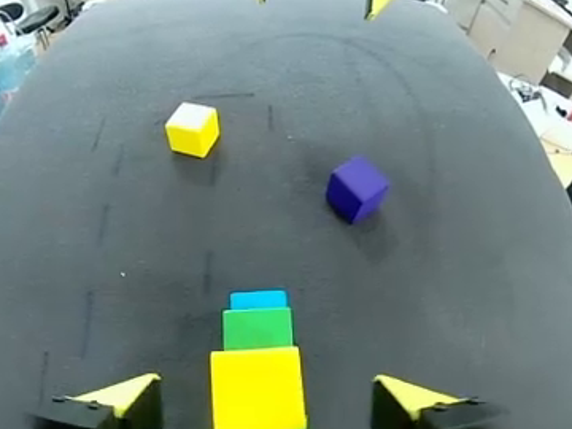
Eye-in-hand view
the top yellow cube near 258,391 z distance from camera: 11.1 cm.
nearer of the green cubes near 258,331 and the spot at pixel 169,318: The green cubes near 258,331.
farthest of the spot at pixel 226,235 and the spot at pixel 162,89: The spot at pixel 162,89.
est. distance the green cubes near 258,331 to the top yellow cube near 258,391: 3.2 cm.
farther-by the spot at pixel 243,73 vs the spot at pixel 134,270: 12.2 cm.
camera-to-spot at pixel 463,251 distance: 23.9 cm.
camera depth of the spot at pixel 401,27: 43.6 cm.
